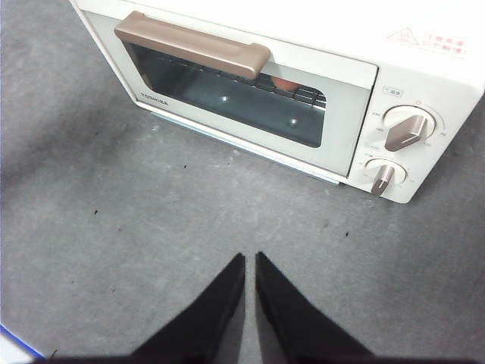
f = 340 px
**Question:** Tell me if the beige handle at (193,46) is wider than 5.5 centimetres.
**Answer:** nope

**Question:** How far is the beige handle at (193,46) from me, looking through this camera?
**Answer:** It's 26.8 centimetres away.

